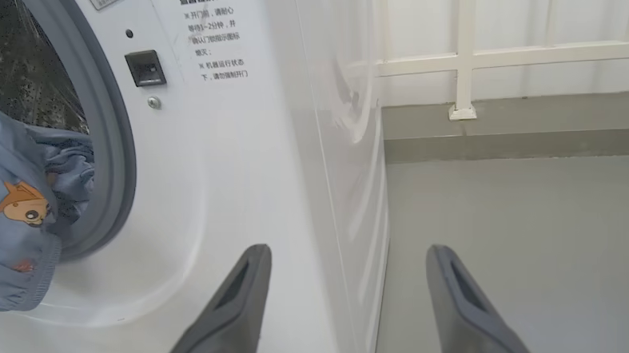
Q1. Of the white railing at (463,49) and point (353,70), is the latter farther from the camera? (Y/N)
A1. N

Q2. Of point (417,83) and point (242,18), is the latter farther from the camera? (Y/N)
A2. N

Q3. Of point (184,247) and point (446,68), is the latter farther from the camera? (Y/N)
A3. Y

Q4. Distance, the white railing at (463,49) to point (446,68)? Measure in centimetres.
A4. 5.5

Q5. Point (488,87) — depth? Measure in centimetres.
A5. 101.4

